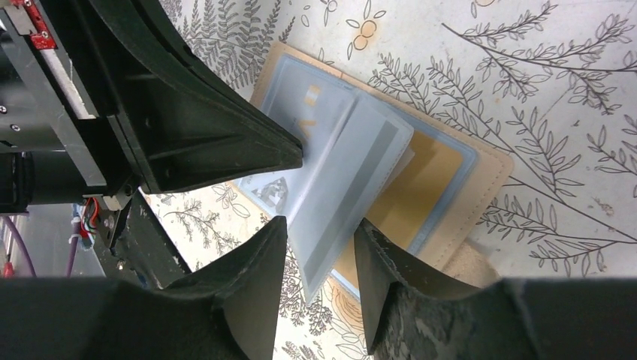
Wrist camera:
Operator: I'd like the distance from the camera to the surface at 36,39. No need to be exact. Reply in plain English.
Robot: Estimated at 118 mm.
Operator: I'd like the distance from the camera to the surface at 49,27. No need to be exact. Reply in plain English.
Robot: Estimated at 115 mm.
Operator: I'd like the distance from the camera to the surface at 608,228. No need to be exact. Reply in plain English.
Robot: Estimated at 117 mm.
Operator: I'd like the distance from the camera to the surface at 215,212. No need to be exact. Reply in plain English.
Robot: Estimated at 260 mm.
